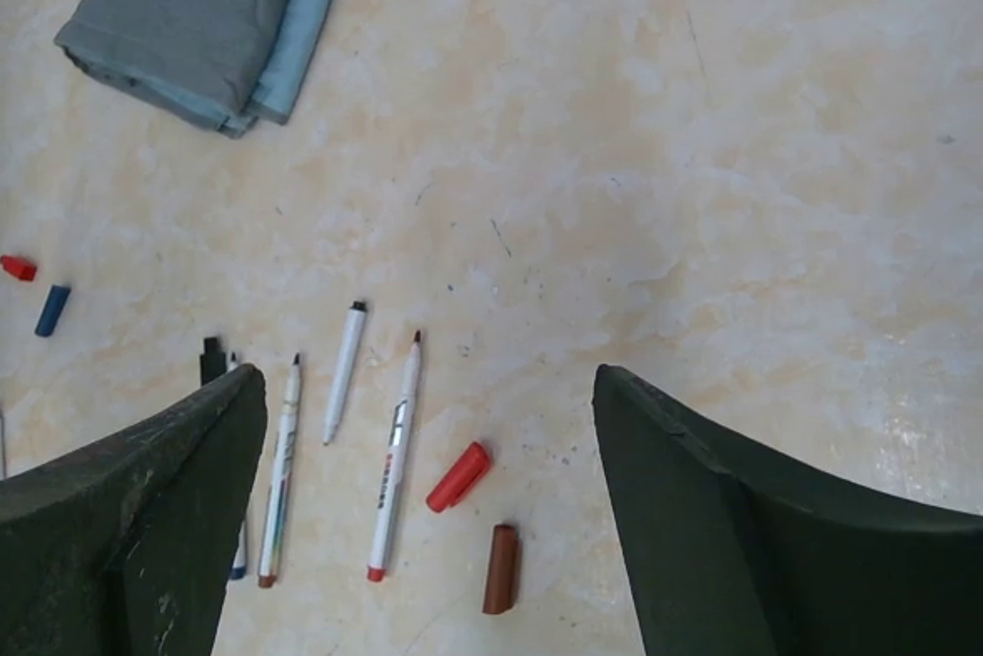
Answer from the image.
* **the red cap seen at (x=469, y=469) left/right of gripper:** right
* **the red cap seen at (x=469, y=469) ahead of fingertips along the tool axis (centimetres):** 6.1
